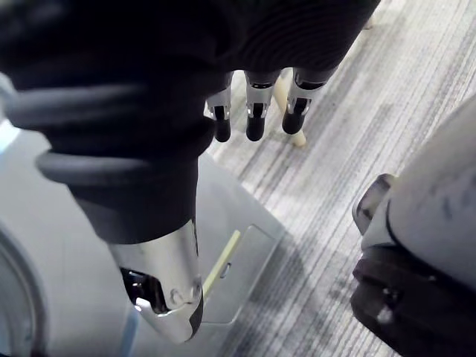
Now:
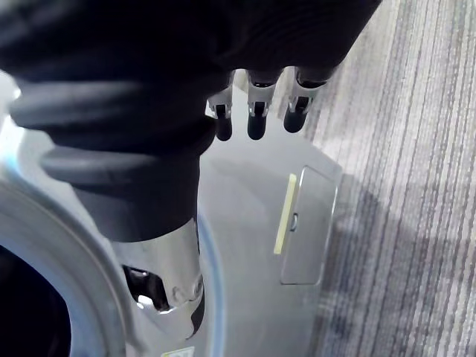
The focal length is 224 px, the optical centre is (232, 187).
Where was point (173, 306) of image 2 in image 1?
on the gripper
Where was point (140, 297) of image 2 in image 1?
on the gripper
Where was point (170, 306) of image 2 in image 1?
on the gripper
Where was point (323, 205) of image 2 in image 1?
[260, 255]
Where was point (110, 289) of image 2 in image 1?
[32, 305]
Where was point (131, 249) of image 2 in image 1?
on the gripper
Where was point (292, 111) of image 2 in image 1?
on the gripper
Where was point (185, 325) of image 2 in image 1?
on the gripper
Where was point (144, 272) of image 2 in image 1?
on the gripper
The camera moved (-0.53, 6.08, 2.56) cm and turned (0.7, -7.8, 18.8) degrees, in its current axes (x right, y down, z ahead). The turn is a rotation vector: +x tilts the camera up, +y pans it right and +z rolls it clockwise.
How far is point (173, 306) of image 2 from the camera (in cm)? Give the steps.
Same point in image 1: it moves with the camera, so can't triangulate
Depth ≈ 6.8 cm
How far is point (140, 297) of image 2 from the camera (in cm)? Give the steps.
Same point in image 1: it moves with the camera, so can't triangulate
Depth ≈ 6.3 cm
